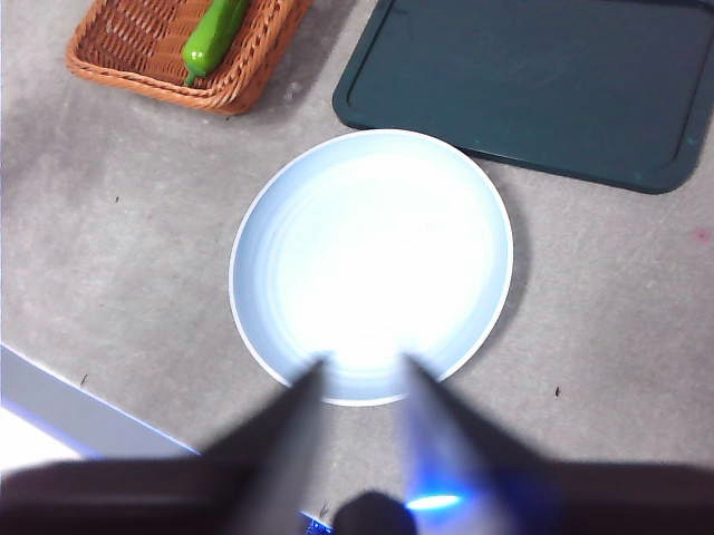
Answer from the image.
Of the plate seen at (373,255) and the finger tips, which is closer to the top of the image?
The plate seen at (373,255) is nearer the top of the image than the finger tips.
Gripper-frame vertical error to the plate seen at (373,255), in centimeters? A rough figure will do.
For the arm to point straight at the plate seen at (373,255), its up/down shift in the end effector's frame is 5 centimeters down.
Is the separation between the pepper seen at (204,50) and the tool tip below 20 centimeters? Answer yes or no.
No
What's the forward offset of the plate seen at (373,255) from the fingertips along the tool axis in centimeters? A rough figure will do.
Around 24 centimeters to go.
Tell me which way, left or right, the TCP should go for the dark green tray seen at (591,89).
I'm going with right.
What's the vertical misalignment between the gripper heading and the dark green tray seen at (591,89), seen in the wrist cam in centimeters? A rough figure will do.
Go 6 centimeters up.
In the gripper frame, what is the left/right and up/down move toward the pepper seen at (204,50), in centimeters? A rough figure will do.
The gripper should go 14 centimeters left and 9 centimeters up.
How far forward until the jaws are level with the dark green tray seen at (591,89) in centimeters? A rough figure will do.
28 centimeters from the fingertips.
